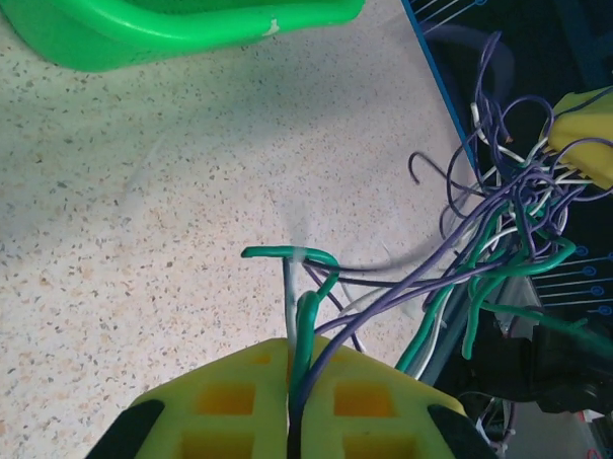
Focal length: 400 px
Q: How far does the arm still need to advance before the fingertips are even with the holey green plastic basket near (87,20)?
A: Roughly 9.3 cm
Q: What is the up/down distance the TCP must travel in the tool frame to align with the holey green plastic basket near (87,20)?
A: Up 7.1 cm
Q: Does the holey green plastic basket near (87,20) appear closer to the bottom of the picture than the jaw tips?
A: No
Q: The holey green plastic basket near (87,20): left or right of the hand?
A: Left
